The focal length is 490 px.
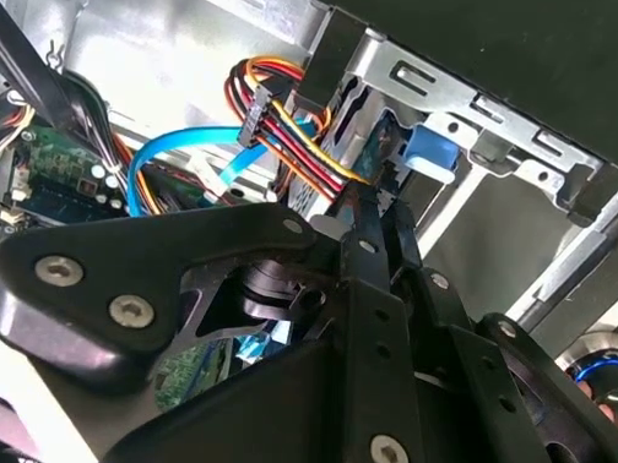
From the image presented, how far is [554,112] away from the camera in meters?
0.12

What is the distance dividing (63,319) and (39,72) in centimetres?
14.1

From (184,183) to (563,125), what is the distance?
0.21m

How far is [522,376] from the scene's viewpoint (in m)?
0.10

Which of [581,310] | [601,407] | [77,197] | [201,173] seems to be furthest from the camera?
[601,407]

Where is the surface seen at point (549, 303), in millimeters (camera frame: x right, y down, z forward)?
(84, 25, 164)

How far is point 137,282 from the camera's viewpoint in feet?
0.25

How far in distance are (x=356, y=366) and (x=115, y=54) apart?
0.27 m

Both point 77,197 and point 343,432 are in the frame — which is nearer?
point 343,432

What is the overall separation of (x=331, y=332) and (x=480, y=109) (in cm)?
7.9

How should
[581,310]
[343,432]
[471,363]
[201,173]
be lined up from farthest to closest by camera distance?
[201,173], [581,310], [471,363], [343,432]

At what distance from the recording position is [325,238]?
126 mm

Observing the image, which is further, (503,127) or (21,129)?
(21,129)

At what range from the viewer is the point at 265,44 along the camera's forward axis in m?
0.28

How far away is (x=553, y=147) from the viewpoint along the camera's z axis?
13.6cm

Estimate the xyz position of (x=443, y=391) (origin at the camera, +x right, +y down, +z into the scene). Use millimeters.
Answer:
(25, 30, 88)

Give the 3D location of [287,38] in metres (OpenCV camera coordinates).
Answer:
(-0.005, -0.047, 0.121)

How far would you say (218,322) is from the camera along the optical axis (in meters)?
0.10

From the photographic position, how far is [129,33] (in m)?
0.28

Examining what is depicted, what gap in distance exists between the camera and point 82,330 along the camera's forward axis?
6.5 centimetres

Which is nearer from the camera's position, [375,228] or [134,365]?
[134,365]

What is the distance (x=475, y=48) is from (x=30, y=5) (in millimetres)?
197

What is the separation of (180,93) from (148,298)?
25.1cm
